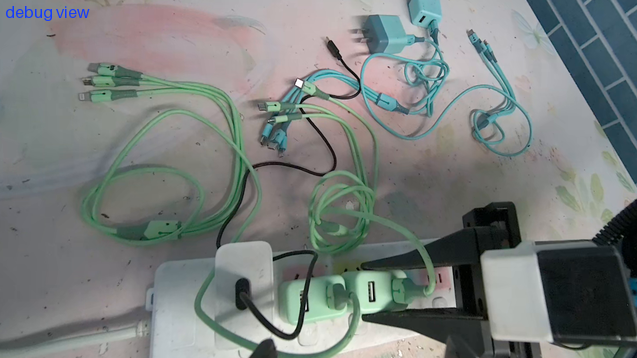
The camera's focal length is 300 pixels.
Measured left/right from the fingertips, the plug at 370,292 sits 10 millimetres to the right.
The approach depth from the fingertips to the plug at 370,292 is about 81 millimetres.
